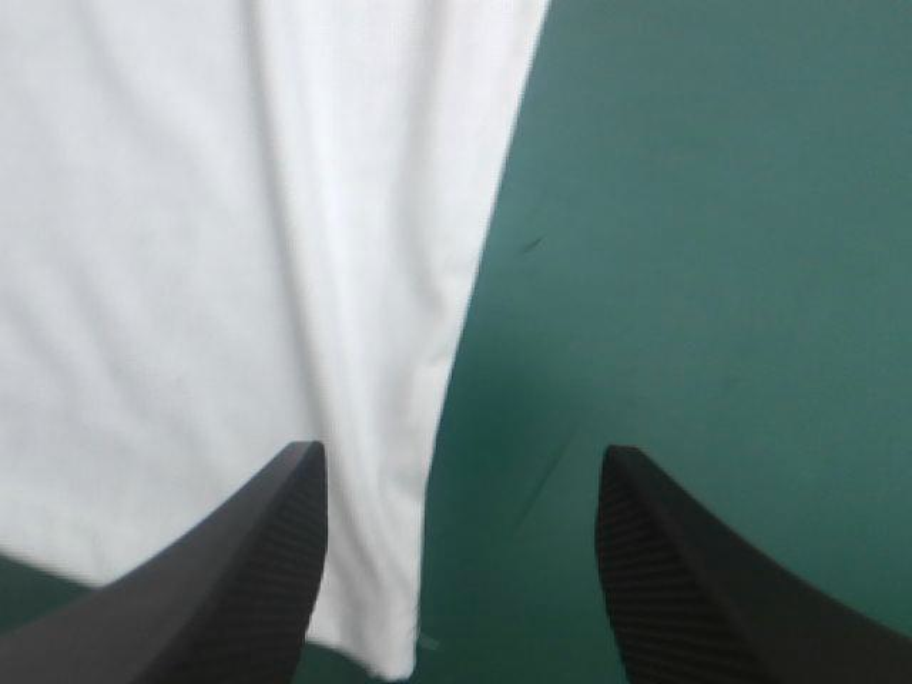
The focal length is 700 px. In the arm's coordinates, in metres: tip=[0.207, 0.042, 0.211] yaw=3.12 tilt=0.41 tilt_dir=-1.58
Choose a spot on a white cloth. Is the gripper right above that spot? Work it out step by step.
White cloth: pixel (248, 188)
Where the gripper would land: (457, 416)
Error right in the picture ~ -0.074 m
Error up in the picture ~ 0.078 m
Picture right, in the arm's axes = (cos(yaw), sin(yaw)) = (cos(3.12), sin(3.12)) = (-1.000, 0.022)
Picture up, in the arm's axes = (-sin(yaw), cos(yaw)) = (-0.022, -1.000)
Move = error right * picture right + error up * picture up = -0.074 * (-1.000, 0.022) + 0.078 * (-0.022, -1.000) = (0.072, -0.080) m
Target = tip + move = (0.207, 0.042) + (0.072, -0.080) = (0.279, -0.038) m
Length of the move = sqrt(0.072**2 + (-0.080)**2) = 0.108 m
Lined up (within 0.02 m)? 0.108 >= 0.02, so no
